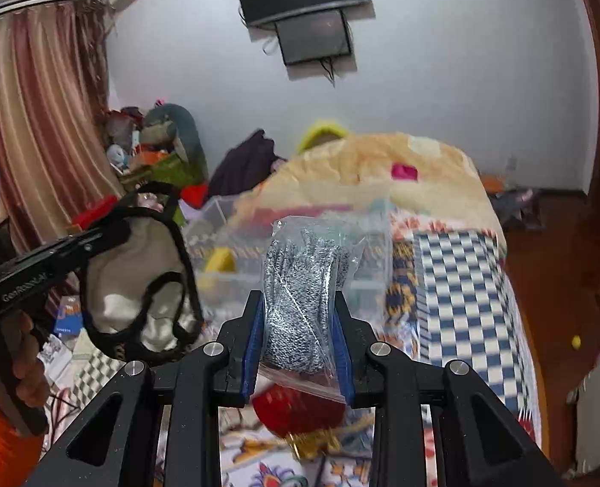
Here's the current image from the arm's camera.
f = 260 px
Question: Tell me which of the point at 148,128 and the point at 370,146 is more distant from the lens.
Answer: The point at 148,128.

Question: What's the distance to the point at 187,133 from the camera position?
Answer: ~1.58 m.

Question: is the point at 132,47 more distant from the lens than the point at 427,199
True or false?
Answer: True.

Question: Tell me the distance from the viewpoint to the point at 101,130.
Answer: ~1.51 m.

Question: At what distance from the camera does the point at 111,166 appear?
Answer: ~1.49 m.

